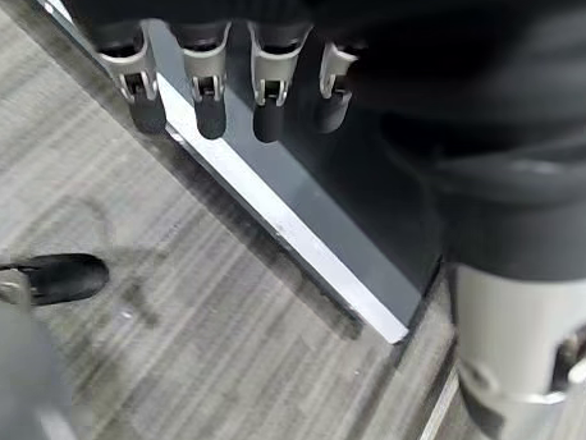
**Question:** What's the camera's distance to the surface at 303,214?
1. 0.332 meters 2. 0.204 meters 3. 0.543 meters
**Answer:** 3. 0.543 meters

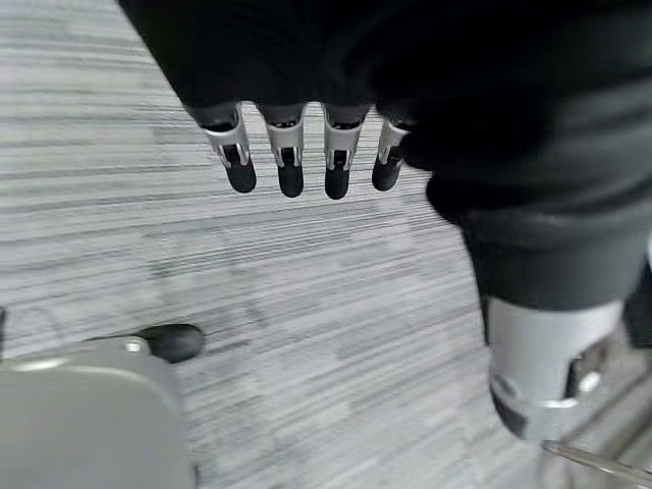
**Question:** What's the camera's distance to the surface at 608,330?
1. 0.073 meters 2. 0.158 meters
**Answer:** 1. 0.073 meters

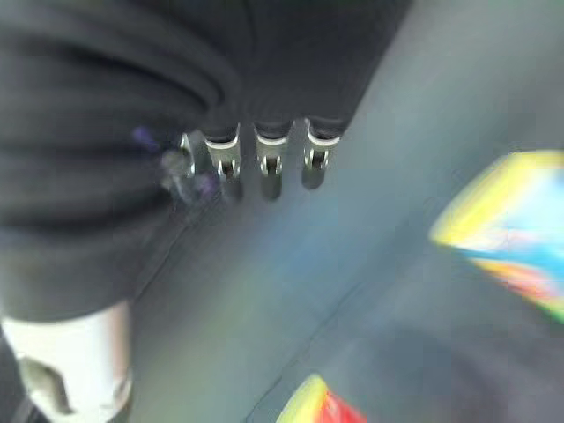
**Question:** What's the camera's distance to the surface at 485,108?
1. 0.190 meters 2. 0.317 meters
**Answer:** 2. 0.317 meters

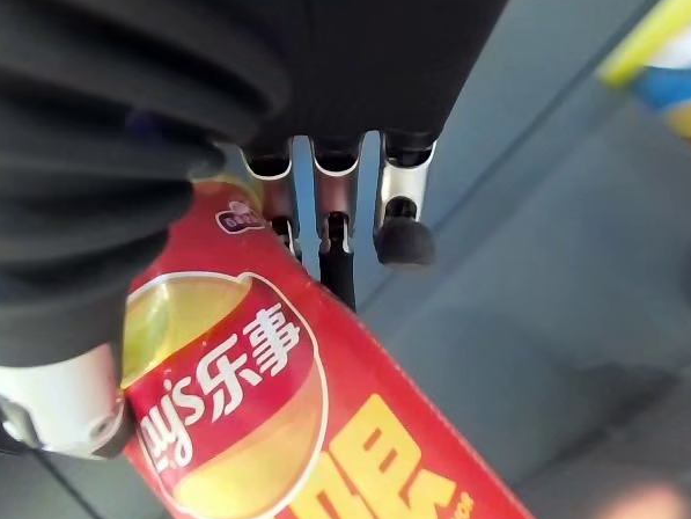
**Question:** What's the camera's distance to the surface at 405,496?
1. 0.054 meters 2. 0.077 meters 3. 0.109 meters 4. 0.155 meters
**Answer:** 2. 0.077 meters

